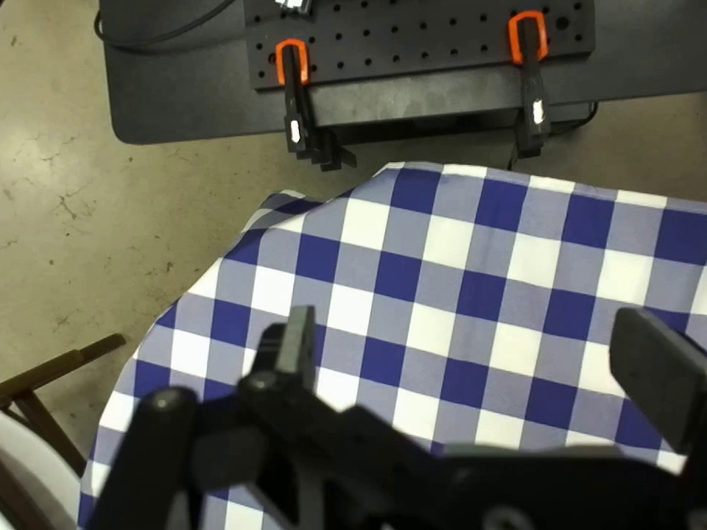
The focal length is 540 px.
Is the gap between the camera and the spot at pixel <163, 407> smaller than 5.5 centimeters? no
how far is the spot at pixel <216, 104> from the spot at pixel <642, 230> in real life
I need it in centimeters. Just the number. 42.9
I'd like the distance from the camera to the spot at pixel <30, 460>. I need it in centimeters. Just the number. 103.1
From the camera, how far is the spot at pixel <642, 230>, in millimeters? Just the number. 474
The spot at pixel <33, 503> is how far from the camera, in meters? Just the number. 1.009
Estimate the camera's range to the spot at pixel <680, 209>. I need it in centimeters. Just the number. 46.5
